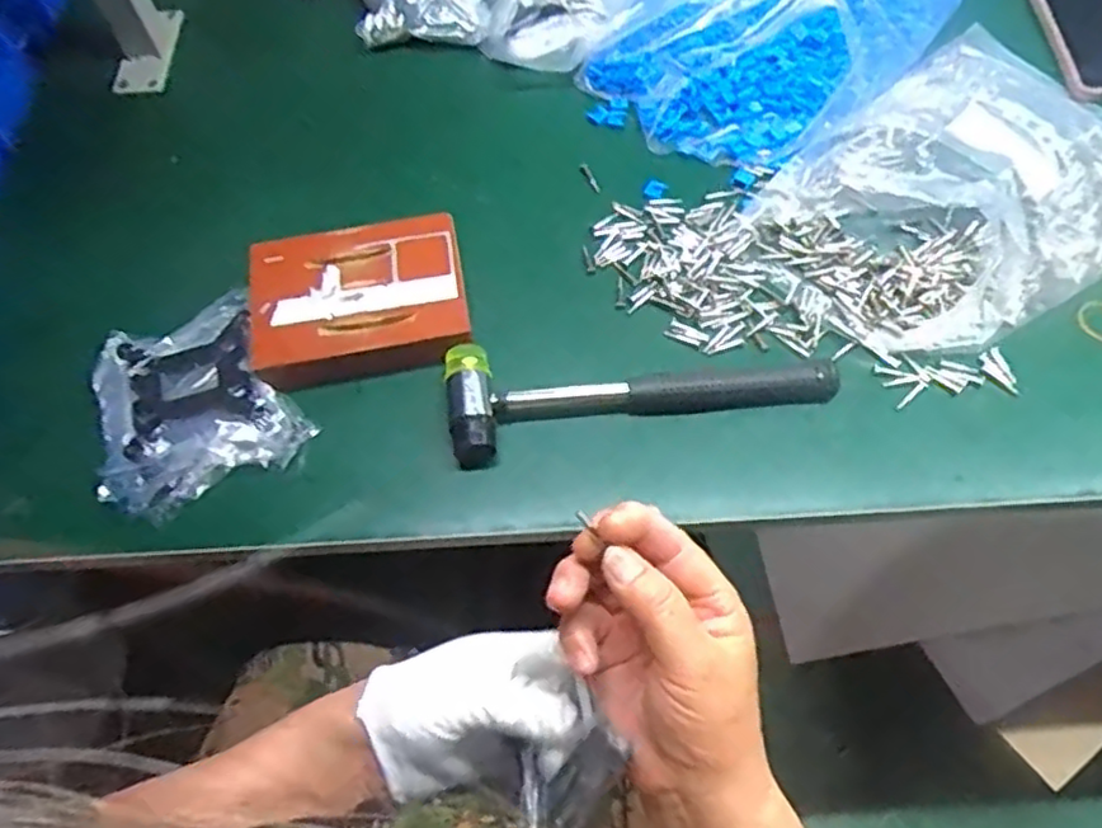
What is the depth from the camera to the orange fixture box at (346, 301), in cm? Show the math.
Edge pixels: (248, 320), (464, 283)
Physical size across the view ≈ 14.5 cm
Size in pixels = sqrt((464 - 248)^2 + (320 - 283)^2) = 219 px
Focal length ≈ 790 px
Distance from the camera = focal length * physical size / size in pixels = 790 * 14.5 / 219 = 52.3 cm
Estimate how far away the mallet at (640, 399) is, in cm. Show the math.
Edge pixels: (450, 442), (836, 366)
Physical size across the view ≈ 24.8 cm
Size in pixels = sqrt((836 - 450)^2 + (442 - 366)^2) = 393 px
Distance from the camera = focal length * physical size / size in pixels = 790 * 24.8 / 393 = 49.9 cm
